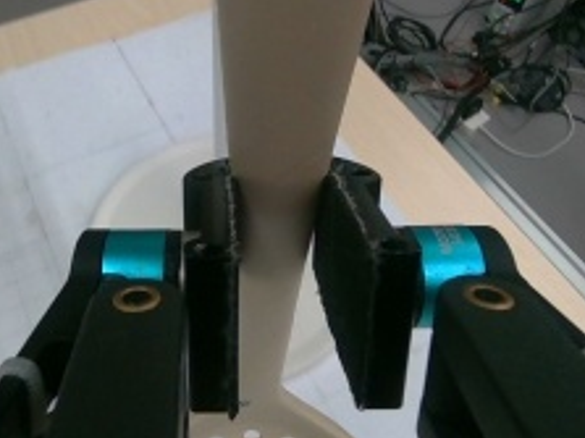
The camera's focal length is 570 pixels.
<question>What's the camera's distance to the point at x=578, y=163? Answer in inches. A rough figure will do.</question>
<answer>Approximately 54 in.</answer>
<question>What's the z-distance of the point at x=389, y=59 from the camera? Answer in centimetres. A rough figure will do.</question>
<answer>That's 145 cm.</answer>
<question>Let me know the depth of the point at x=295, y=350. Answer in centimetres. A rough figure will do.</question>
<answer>Its depth is about 38 cm.</answer>
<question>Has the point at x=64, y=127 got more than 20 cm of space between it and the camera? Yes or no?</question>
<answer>yes</answer>
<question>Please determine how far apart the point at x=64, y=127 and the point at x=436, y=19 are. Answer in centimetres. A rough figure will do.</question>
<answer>Just about 137 cm.</answer>
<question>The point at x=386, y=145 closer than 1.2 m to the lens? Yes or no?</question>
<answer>yes</answer>
